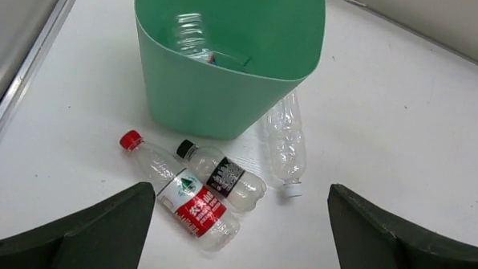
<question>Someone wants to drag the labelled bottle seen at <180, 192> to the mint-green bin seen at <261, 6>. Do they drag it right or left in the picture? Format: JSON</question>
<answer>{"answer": "right"}</answer>
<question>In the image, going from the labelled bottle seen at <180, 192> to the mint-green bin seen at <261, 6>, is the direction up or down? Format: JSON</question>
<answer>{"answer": "up"}</answer>
